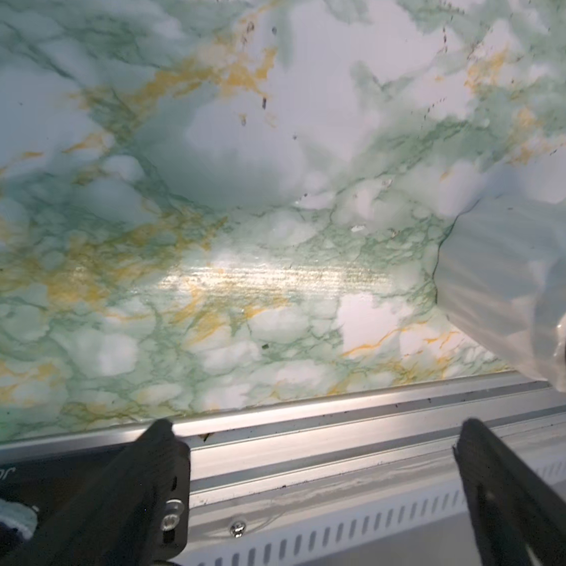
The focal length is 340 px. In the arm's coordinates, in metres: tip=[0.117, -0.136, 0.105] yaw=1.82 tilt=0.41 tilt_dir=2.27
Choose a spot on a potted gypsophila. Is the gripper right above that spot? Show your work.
Potted gypsophila: pixel (557, 286)
Where the gripper would land: (243, 298)
Error right in the image ≈ 0.128 m
Error up in the image ≈ 0.015 m
Image right, in the arm's axes = (cos(yaw), sin(yaw)) = (cos(1.82), sin(1.82)) = (-0.247, 0.969)
Image up, in the arm's axes = (-sin(yaw), cos(yaw)) = (-0.969, -0.247)
Move = error right · image right + error up · image up = 0.128 · (-0.247, 0.969) + 0.015 · (-0.969, -0.247) = (-0.046, 0.120) m
New position = tip + move = (0.117, -0.136) + (-0.046, 0.120) = (0.071, -0.016) m
Distance to move = √((-0.046)² + 0.120²) = 0.129 m
Lined up (within 0.02 m)? 0.129 ≥ 0.02, so no
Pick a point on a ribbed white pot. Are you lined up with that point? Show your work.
Ribbed white pot: pixel (523, 253)
Where the gripper would land: (243, 298)
Error right in the image ≈ 0.131 m
Error up in the image ≈ 0.022 m
Image right, in the arm's axes = (cos(yaw), sin(yaw)) = (cos(1.82), sin(1.82)) = (-0.247, 0.969)
Image up, in the arm's axes = (-sin(yaw), cos(yaw)) = (-0.969, -0.247)
Move = error right · image right + error up · image up = 0.131 · (-0.247, 0.969) + 0.022 · (-0.969, -0.247) = (-0.054, 0.122) m
New position = tip + move = (0.117, -0.136) + (-0.054, 0.122) = (0.063, -0.014) m
Distance to move = √((-0.054)² + 0.122²) = 0.133 m
Lined up (within 0.02 m)? 0.133 ≥ 0.02, so no
